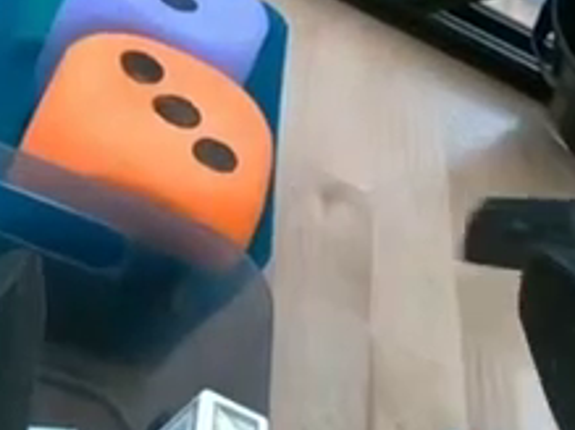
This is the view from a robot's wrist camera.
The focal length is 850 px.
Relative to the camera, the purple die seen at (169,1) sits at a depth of 0.33 m.
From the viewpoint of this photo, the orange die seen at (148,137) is 0.27 m away.
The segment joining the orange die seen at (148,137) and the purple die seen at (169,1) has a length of 0.09 m.
